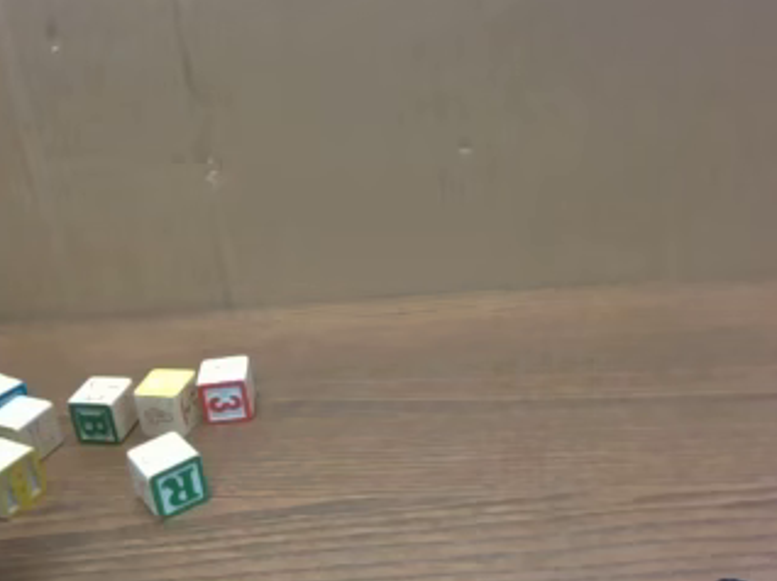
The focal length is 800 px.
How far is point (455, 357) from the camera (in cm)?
52.7
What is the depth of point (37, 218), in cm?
64.1
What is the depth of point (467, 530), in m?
0.375
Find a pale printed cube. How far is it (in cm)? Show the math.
Location: (169, 484)
Edge pixels: (152, 439), (182, 509)
Apparent span = sqrt((182 - 152)**2 + (509 - 439)**2) = 76 px
Real span ~ 4.0 cm
Depth = focal length * real span / apparent span = 800 * 4.0 / 76 = 42.1 cm
